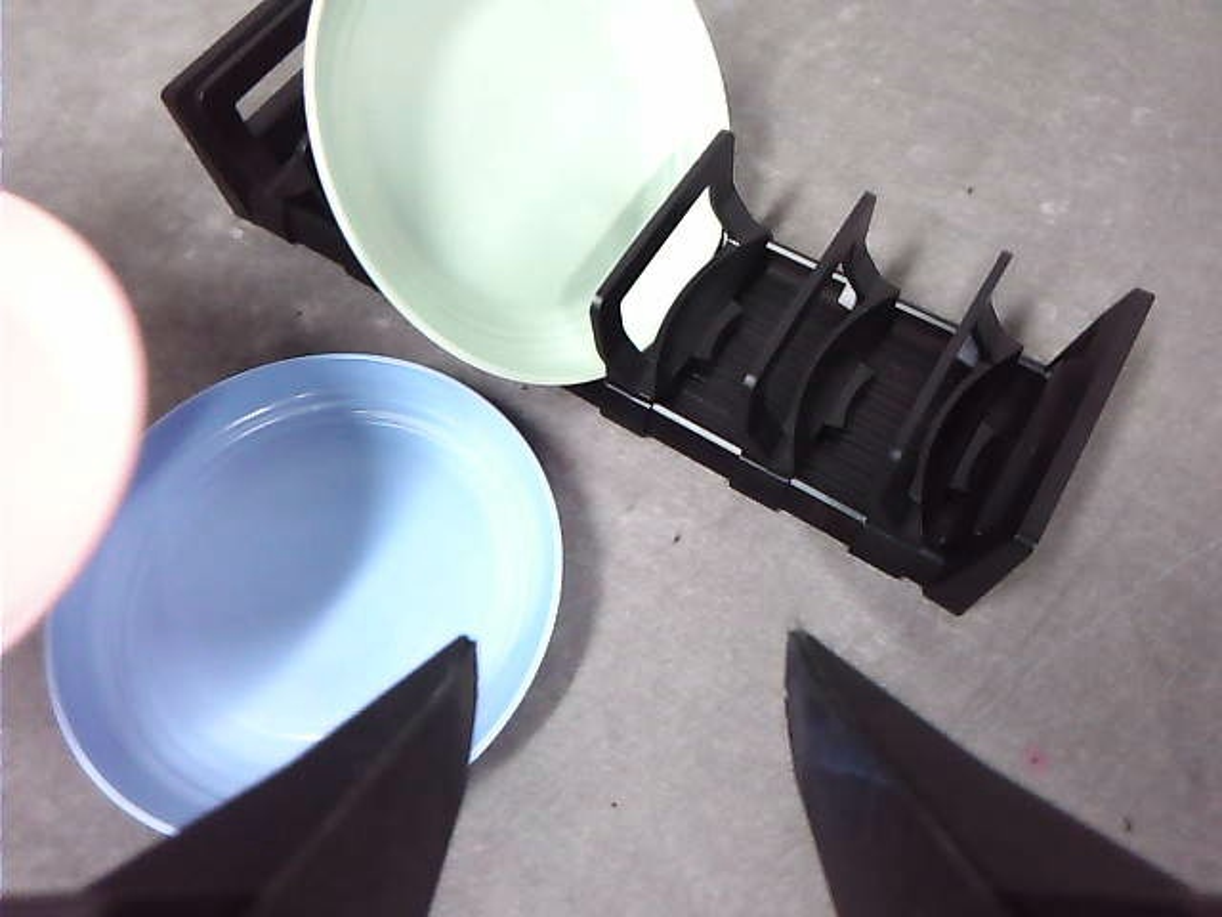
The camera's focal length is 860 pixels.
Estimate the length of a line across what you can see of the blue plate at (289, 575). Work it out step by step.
Real size ≈ 19.6 cm
Opposite edges: (44, 639), (559, 518)
Size in the image = sqrt((559 - 44)^2 + (639 - 518)^2) = 529 px
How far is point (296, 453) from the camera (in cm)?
38.0
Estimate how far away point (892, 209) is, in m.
0.44
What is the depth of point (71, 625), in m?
0.33
